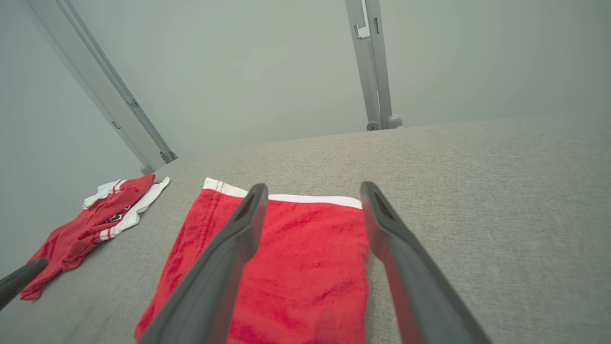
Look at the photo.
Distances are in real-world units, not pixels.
[request] Give an estimate of the distance between point (433, 117) and point (179, 259). Round it.
[reply] 70 centimeters
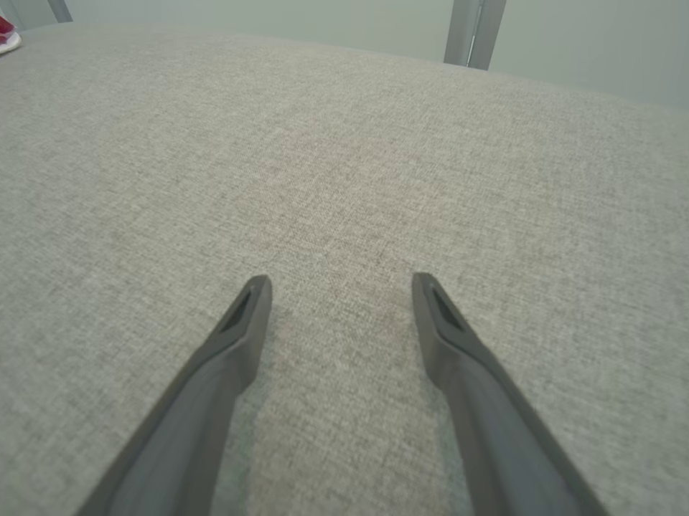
[request] Give an estimate of the distance between point (75, 218) and point (147, 289). Round it.
[reply] 6 centimeters
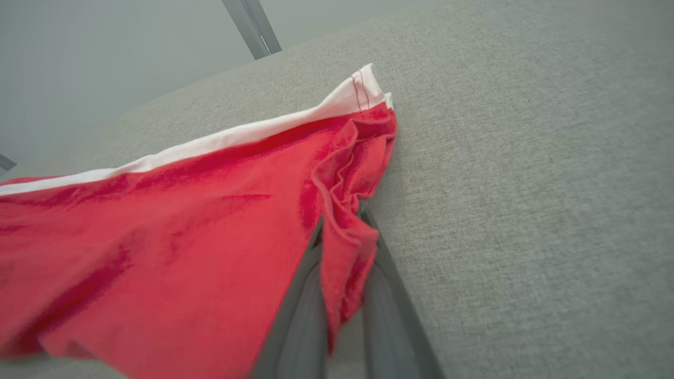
[request] Give an estimate of the distance between point (278, 31) and point (577, 29). Round it.
[reply] 60 centimeters
